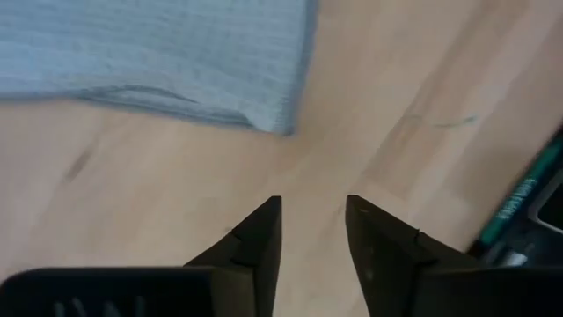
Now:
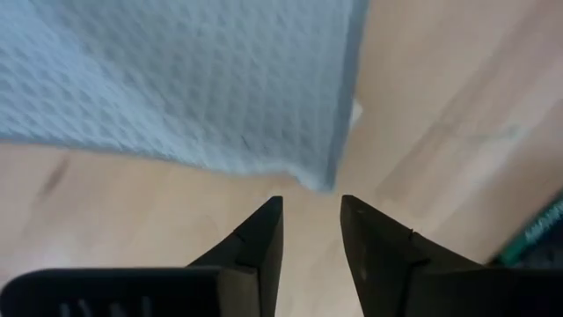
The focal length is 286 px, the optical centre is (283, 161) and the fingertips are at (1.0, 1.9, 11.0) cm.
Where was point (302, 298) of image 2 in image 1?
[299, 287]
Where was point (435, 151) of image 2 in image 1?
[408, 138]
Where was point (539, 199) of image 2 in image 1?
[506, 181]
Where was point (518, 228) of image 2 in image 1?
[492, 210]
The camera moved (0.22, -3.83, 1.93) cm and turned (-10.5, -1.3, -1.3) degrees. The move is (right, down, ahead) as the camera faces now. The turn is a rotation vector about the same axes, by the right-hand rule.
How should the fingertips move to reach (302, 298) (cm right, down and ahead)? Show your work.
In image 1: (299, 287)
Lens distortion: small
Without the rotation = (299, 287) rotated by (10.5, 1.3, 1.3) degrees = (302, 229)
Disparity in y = 229 − 298 = -69 px
Pixels from centre = 229 − 161 = 68 px
Depth = (focal length × move down − pixels from centre × move ahead) / disparity = (286 × (-3.83) − 68 × 1.93) / (-69) = (-1095.38 − 131.24) / (-69) = -1226.62 / (-69) = 17.8 cm
Right of the camera = (x − centre x) × depth / focal length = (302 − 283) × 17.8 / 286 = 1.2 cm
Down from the camera = (y − centre y) × depth / focal length = (298 − 161) × 17.8 / 286 = 8.5 cm
From the fingertips = (right, down, depth) − fingertips = (1.2, 8.5, 17.8) − (1.0, 1.9, 11.0) = (0.2, 6.6, 6.8) cm
Would closing now pinch that exact spot? no
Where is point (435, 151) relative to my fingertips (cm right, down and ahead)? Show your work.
In image 1: (408, 138)
Lens distortion: small
Without the rotation = (408, 138) rotated by (10.5, 1.3, 1.3) degrees = (421, 86)
Disparity in y = 86 − 151 = -65 px
Pixels from centre = 86 − 161 = -75 px
Depth = (focal length × move down − pixels from centre × move ahead) / disparity = (286 × (-3.83) − (-75) × 1.93) / (-65) = (-1095.38 − (-144.75)) / (-65) = -950.63 / (-65) = 14.6 cm
Right of the camera = (x − centre x) × depth / focal length = (435 − 283) × 14.6 / 286 = 7.8 cm
Down from the camera = (y − centre y) × depth / focal length = (151 − 161) × 14.6 / 286 = -0.5 cm
From the fingertips = (right, down, depth) − fingertips = (7.8, -0.5, 14.6) − (1.0, 1.9, 11.0) = (6.8, -2.4, 3.6) cm
Would closing now pinch that exact spot? no
